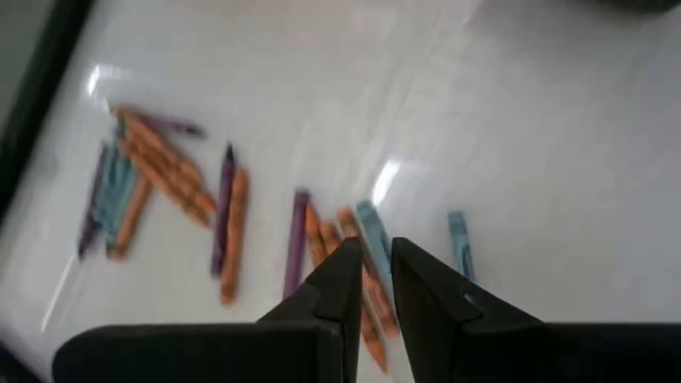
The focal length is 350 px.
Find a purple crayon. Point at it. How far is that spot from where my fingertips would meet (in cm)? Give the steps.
Where the fingertips would meet: pixel (375, 255), depth ≈ 11.0 cm
Purple crayon: pixel (220, 238), depth ≈ 22.7 cm
Ahead = object depth - fingertip depth = 22.7 - 11.0 = 11.7 cm
Right of the fingertips ≈ -9.1 cm
Down from the fingertips ≈ 1.0 cm
Straight-line distance = sqrt(ahead^2 + right^2 + down^2) = sqrt(11.7^2 + (-9.1)^2 + 1.0^2) = 14.9 cm
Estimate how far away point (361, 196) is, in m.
0.211
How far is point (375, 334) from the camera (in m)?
0.194
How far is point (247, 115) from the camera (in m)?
0.240
